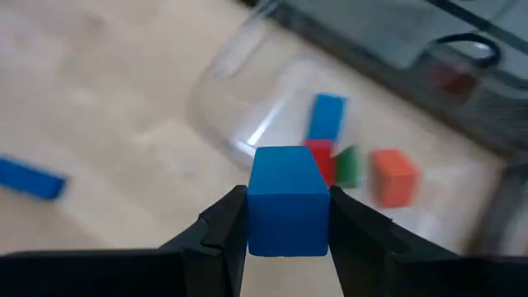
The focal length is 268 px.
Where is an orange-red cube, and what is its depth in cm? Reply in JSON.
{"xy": [391, 177], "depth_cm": 24.7}
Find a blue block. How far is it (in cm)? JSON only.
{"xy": [328, 115], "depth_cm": 26.7}
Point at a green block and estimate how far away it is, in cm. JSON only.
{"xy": [348, 164], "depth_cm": 24.0}
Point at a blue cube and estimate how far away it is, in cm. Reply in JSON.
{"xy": [288, 199], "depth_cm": 9.4}
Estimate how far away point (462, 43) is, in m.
0.310
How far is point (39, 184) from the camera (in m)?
0.254
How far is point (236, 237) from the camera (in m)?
0.072
